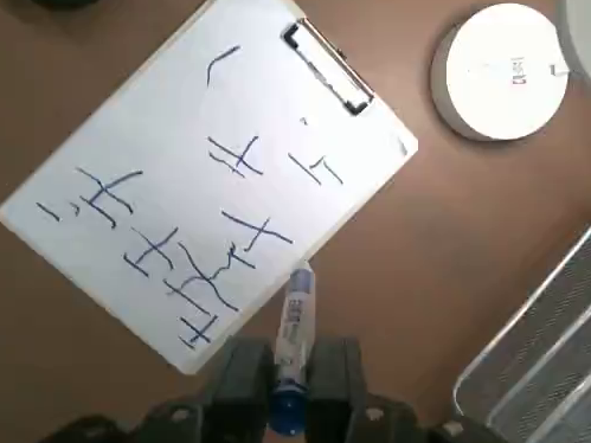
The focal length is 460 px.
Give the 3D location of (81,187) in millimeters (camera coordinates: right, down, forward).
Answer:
(-184, -29, 405)

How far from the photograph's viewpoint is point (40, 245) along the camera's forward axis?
40.9 centimetres

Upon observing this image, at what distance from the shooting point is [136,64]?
1.297 ft

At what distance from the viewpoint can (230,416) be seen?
109mm

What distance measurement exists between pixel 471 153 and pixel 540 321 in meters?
0.168

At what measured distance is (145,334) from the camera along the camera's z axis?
429mm

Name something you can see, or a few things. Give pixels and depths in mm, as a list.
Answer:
- blue pen [291,326]: 159 mm

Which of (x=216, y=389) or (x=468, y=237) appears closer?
(x=216, y=389)

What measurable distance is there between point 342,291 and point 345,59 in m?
0.216

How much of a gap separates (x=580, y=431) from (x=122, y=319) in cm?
41.6

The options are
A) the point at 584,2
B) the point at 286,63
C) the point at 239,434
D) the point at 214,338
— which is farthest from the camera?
the point at 214,338

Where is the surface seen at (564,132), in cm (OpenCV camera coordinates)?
(26.9, -9.0, 44.0)

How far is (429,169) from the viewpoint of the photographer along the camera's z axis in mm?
433

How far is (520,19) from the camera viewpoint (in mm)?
386

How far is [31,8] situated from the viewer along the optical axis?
38.2 centimetres

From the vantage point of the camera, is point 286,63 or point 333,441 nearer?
point 333,441

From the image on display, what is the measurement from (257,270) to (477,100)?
251mm

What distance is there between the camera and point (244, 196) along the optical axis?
418 millimetres
